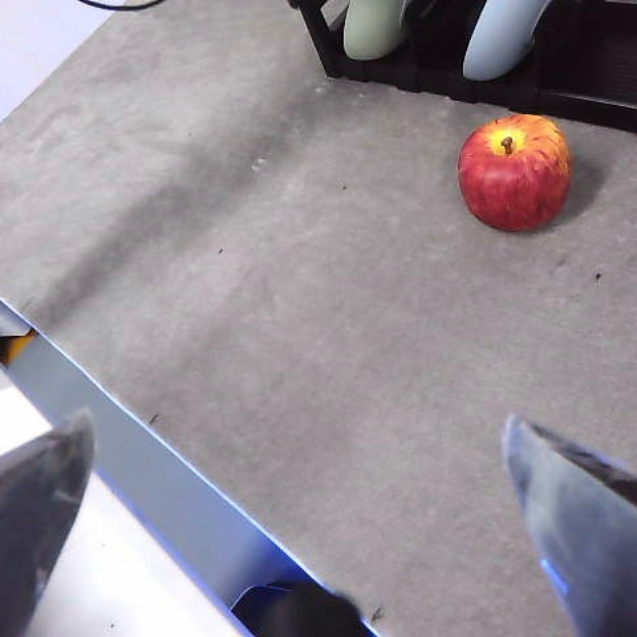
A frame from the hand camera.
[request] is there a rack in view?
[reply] Yes, there's a rack at the top right.
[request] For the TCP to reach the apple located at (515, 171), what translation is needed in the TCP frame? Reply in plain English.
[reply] Head 13.4 centimetres right, 2.1 centimetres up and 26.9 centimetres forward.
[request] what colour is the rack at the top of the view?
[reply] black
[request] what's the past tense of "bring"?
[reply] brought
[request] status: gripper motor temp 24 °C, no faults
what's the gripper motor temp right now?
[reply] 24 °C
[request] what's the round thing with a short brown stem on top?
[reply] an apple
